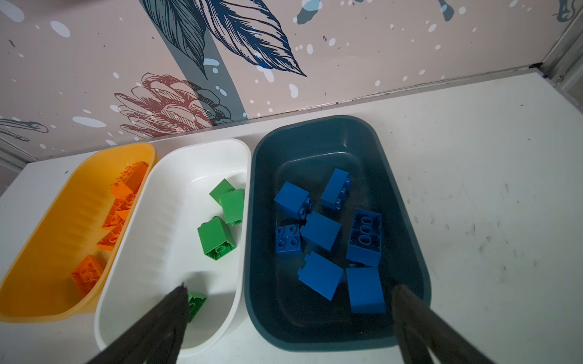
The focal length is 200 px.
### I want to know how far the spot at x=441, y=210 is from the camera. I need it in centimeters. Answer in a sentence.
That's 25.6 cm.

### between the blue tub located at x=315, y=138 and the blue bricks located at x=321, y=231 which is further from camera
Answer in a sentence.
The blue tub is deeper.

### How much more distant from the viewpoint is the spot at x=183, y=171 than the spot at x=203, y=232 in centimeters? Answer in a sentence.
The spot at x=183, y=171 sits 7.0 cm further back.

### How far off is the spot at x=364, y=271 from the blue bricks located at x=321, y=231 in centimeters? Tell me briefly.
Just about 5.9 cm.

